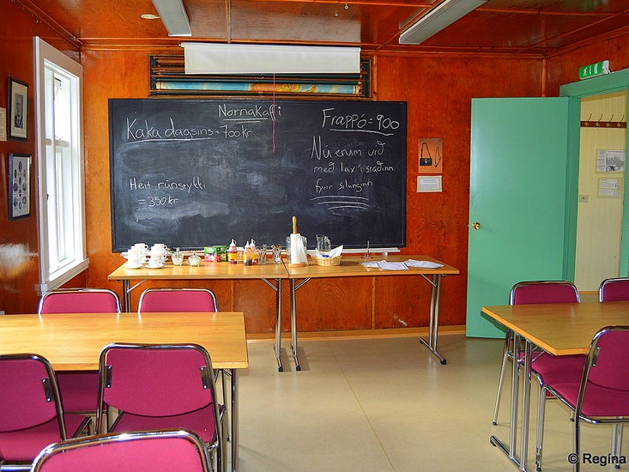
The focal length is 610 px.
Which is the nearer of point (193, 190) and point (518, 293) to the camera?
point (518, 293)

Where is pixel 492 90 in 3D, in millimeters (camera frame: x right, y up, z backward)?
(1695, 1389, -5852)

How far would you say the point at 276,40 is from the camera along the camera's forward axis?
16.9ft

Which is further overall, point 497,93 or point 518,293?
point 497,93

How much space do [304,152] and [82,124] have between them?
195 centimetres

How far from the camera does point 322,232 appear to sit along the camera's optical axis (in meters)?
5.68

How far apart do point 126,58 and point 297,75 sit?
150 centimetres

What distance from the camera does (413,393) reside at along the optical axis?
4.29 m

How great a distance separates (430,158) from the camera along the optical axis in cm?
577

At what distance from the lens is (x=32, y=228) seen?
13.5 feet

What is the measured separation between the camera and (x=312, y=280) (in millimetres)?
5688

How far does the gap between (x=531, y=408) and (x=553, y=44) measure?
3259mm

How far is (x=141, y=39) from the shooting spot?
5.03 metres

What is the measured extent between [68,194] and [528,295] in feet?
12.2

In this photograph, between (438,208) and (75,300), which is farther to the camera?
(438,208)

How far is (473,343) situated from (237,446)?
315 cm

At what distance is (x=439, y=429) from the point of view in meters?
3.69

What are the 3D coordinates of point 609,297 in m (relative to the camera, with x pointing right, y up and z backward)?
(1.83, -0.38, -3.81)

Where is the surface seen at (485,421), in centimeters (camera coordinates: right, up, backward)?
(106, -115, -381)

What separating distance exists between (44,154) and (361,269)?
250cm

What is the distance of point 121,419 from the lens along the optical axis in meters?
2.68
